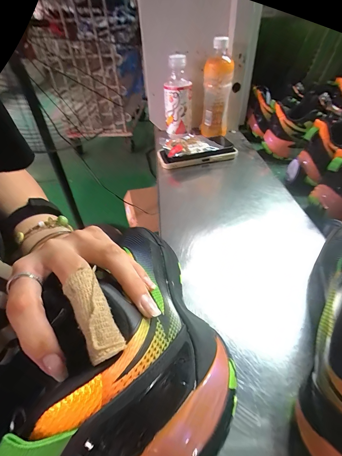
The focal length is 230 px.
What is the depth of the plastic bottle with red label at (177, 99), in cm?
56.8
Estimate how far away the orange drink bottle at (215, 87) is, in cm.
55.8
